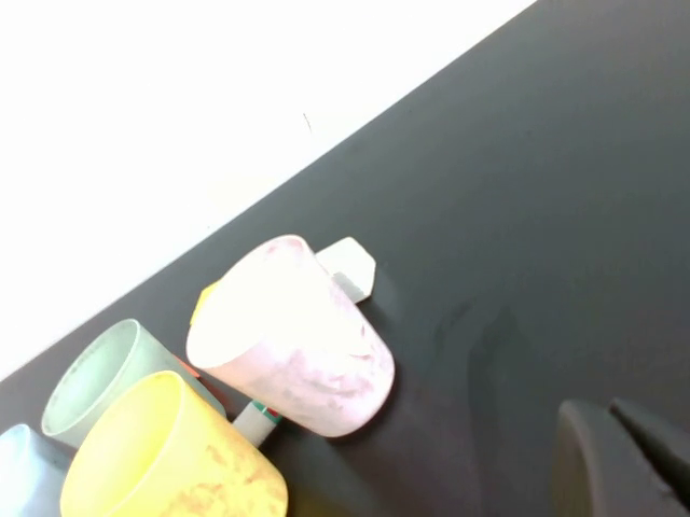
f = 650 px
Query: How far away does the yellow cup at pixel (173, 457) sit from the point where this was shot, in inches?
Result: Looks like 8.9 inches.
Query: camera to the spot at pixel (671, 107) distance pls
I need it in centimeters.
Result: The depth is 28.9 centimeters.
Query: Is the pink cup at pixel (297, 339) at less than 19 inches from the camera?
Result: Yep
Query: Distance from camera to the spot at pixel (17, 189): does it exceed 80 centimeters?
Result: Nope
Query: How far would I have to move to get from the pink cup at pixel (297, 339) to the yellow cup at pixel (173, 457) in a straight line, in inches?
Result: They're about 2.3 inches apart.
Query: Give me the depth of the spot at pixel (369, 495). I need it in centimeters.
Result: Somewhere near 25.6 centimeters.
